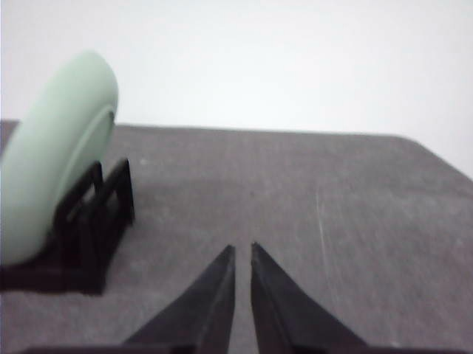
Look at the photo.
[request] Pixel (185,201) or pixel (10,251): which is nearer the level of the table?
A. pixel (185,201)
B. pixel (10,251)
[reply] A
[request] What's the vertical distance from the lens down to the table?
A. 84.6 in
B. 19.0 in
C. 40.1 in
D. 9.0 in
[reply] D
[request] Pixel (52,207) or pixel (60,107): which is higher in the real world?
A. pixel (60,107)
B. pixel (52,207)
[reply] A
